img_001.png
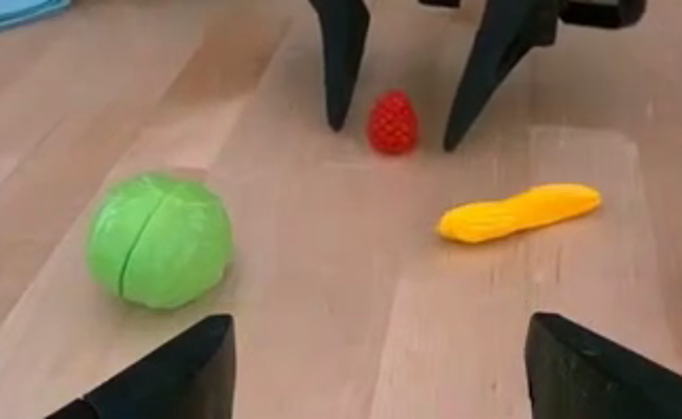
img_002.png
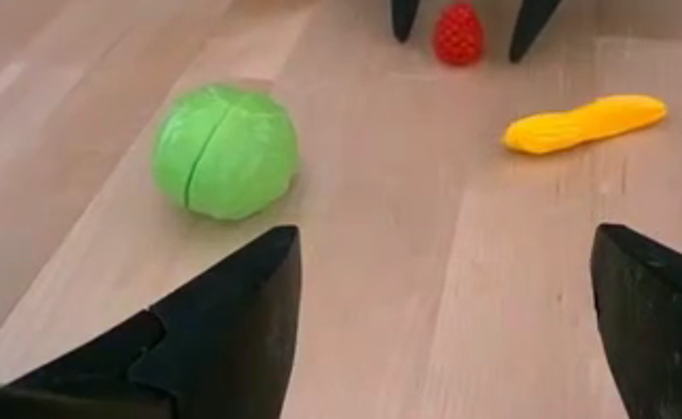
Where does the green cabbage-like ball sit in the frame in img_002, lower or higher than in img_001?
higher
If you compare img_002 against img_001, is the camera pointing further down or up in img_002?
down
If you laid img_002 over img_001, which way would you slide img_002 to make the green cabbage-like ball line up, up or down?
down
